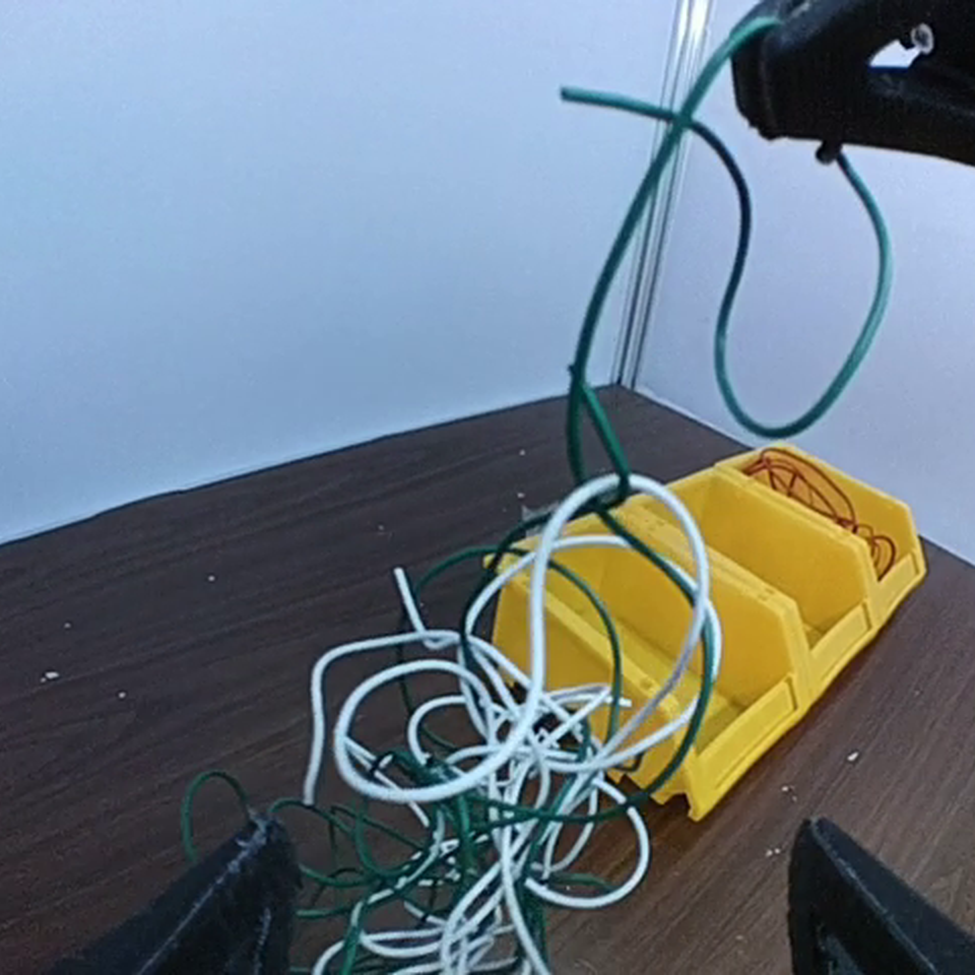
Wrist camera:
**Question:** How far left or right of the fingertips is the yellow tray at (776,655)? A rough figure will do.
**Answer:** right by 14 centimetres

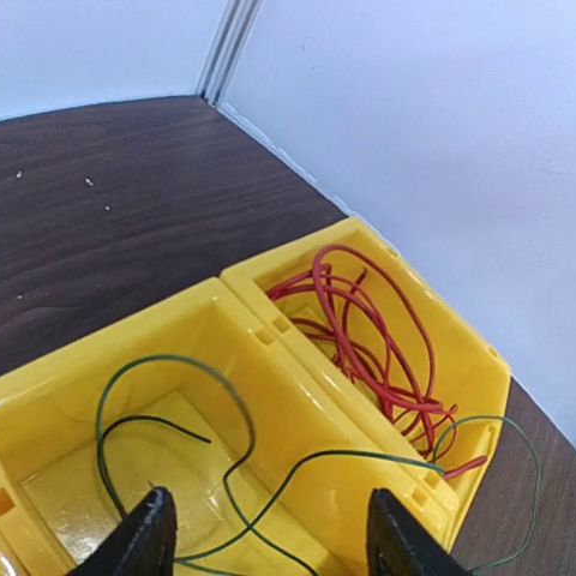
**Question:** How far left or right of the fingertips is the yellow tray at (471,372)? A rough figure will do.
**Answer:** right by 12 centimetres

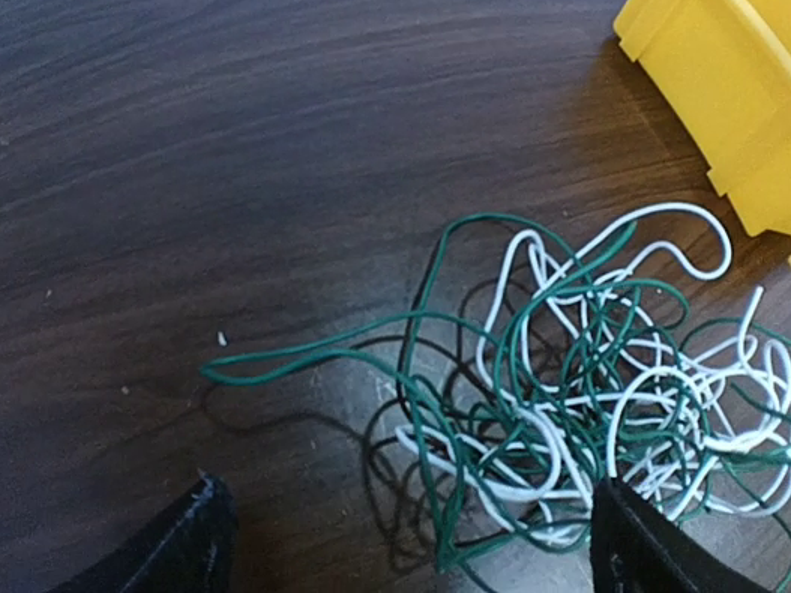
**Question:** How far left or right of the fingertips is the yellow tray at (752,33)? A rough figure will do.
**Answer:** right by 15 centimetres

